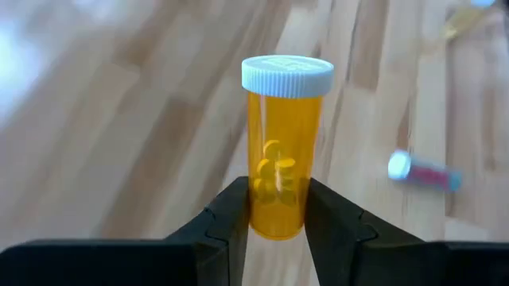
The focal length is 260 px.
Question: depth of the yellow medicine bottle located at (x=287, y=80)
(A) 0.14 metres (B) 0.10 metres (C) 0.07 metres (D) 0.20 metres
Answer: C

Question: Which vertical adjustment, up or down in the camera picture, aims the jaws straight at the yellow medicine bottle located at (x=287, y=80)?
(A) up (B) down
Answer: A

